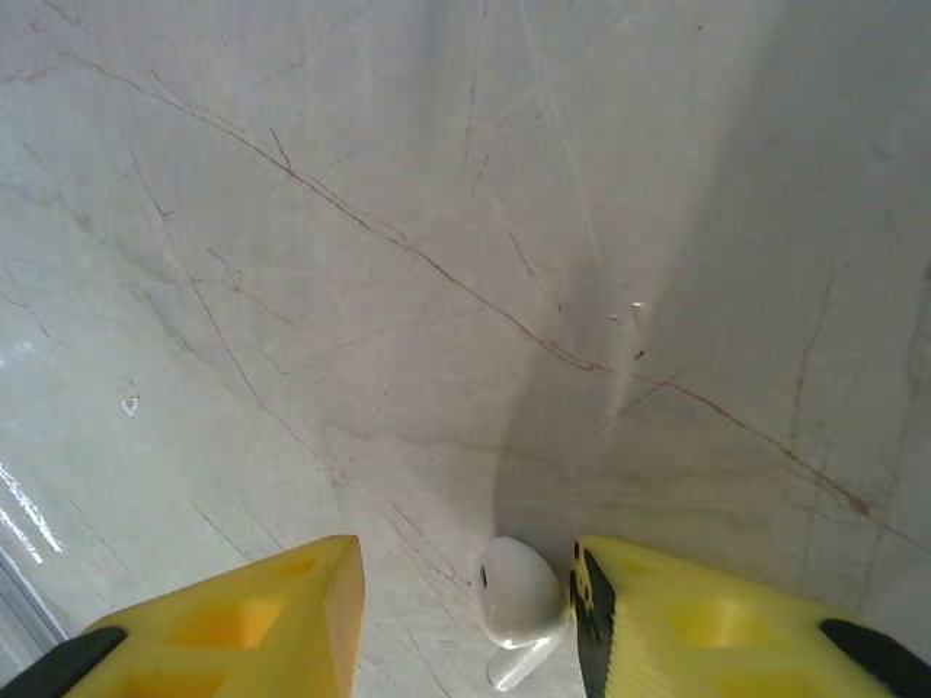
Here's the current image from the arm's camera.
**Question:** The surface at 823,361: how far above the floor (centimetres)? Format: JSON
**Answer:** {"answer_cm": 0.0}

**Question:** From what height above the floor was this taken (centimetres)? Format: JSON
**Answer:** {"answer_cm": 7.4}

